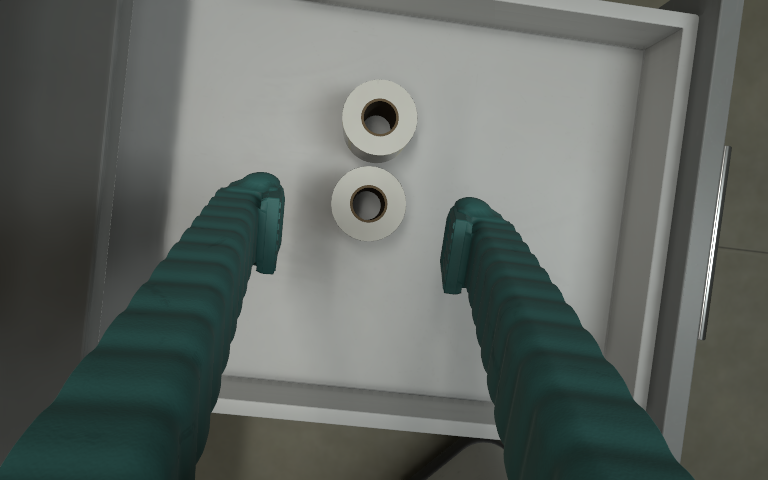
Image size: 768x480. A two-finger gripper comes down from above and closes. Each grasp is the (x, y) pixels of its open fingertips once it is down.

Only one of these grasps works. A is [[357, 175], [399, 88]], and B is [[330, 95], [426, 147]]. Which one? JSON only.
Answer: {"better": "B", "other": "blocked"}

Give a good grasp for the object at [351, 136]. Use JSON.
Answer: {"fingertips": [[330, 108], [423, 138]]}

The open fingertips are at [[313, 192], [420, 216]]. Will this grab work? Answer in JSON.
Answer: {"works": true}

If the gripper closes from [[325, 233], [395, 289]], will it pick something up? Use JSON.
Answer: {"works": false, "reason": "slips"}

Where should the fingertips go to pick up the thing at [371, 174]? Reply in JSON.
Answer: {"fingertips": [[321, 199], [413, 209]]}

